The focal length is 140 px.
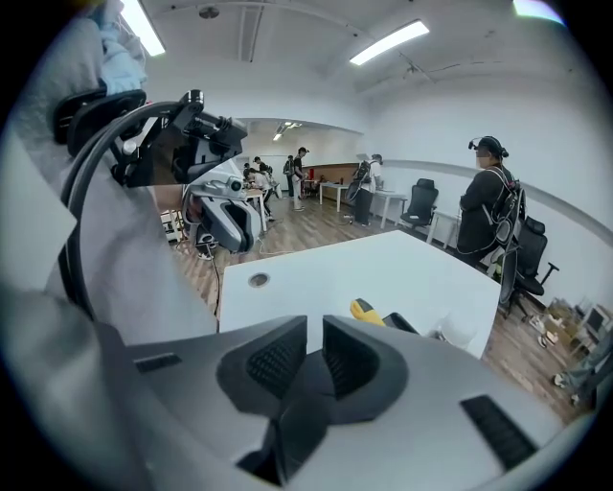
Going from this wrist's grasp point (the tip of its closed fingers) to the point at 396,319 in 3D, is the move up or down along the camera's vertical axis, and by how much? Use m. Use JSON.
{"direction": "down", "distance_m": 0.068}

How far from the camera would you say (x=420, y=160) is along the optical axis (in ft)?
6.412

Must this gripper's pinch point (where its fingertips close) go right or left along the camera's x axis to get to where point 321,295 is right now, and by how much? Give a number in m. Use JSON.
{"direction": "right", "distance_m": 0.035}

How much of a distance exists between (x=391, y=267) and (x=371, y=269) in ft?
0.274

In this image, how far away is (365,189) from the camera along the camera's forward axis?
2608 millimetres

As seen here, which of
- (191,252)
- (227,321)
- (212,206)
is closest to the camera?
(212,206)

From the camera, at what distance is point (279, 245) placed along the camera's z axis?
6.912 feet

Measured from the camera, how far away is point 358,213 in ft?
9.310

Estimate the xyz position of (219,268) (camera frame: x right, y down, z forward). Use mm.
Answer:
(-1127, 307, 1619)

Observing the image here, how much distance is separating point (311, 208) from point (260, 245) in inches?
89.15

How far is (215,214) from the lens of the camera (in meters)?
0.163

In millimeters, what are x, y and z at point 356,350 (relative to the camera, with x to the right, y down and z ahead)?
(29, 66, 74)

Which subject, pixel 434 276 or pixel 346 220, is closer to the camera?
pixel 434 276

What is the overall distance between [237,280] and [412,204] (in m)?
2.846

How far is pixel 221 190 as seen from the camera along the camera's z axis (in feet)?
0.640

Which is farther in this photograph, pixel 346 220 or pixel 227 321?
pixel 346 220

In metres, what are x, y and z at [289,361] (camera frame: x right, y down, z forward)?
(-0.013, 0.076, 0.078)

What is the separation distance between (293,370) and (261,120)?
128.51 inches

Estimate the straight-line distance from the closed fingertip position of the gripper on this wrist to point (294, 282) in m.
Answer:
0.296

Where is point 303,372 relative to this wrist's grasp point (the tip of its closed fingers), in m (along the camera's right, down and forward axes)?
(-0.002, 0.104, 0.034)

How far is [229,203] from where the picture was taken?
0.199 m

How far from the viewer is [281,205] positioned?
14.152 ft

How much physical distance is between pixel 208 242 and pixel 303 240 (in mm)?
2049

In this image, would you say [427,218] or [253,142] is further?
[253,142]

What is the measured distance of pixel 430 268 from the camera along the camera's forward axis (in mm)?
447

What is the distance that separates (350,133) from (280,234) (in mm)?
3226

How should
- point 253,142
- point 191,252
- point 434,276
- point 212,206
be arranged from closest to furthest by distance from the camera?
1. point 212,206
2. point 434,276
3. point 191,252
4. point 253,142
